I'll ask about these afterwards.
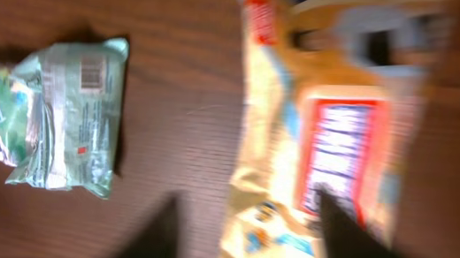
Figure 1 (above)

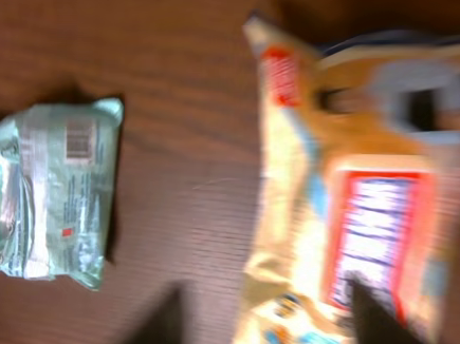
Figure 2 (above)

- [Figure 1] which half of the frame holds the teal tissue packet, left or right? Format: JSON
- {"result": "left"}
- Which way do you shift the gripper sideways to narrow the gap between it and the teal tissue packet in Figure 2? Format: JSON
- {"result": "left"}
